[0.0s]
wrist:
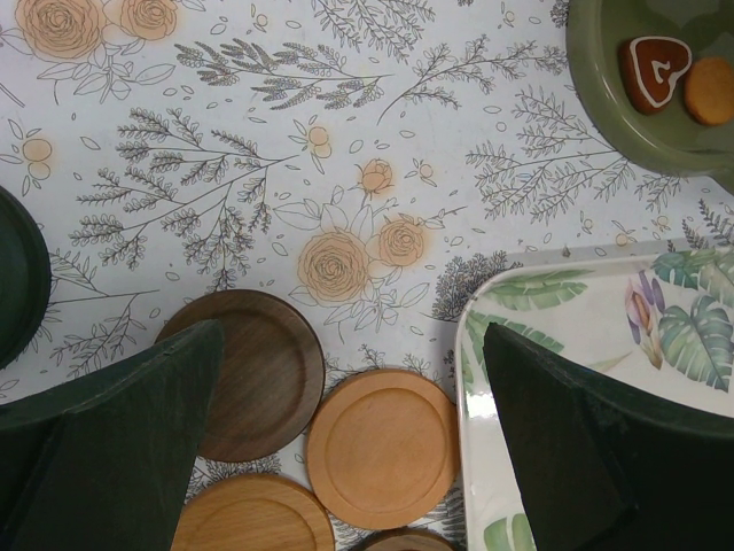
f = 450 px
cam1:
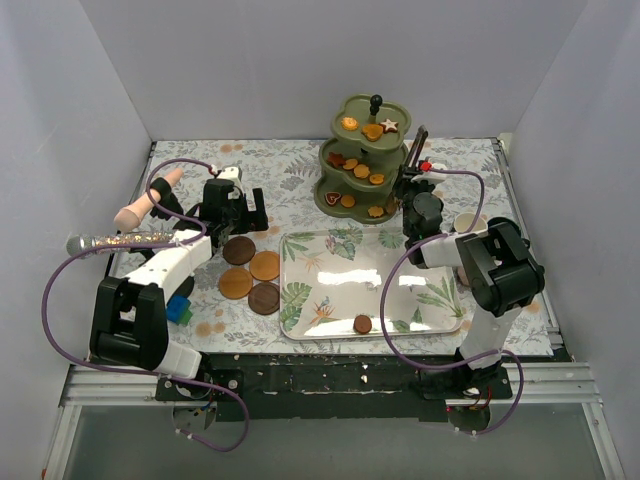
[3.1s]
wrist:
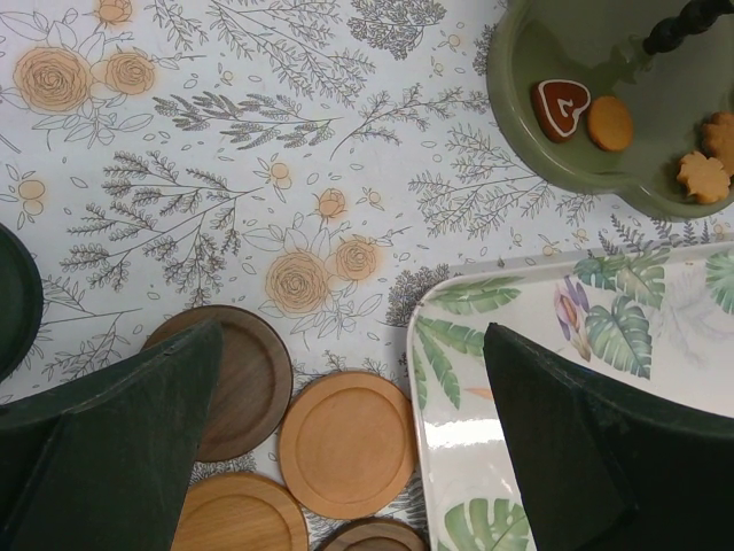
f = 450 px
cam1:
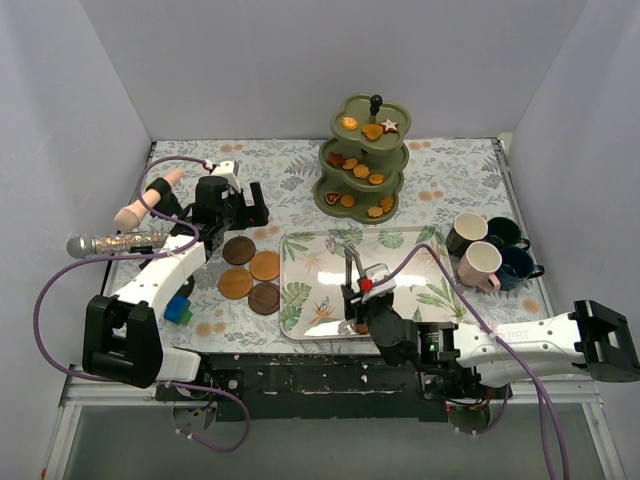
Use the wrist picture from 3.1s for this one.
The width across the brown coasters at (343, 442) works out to 0.085 m.
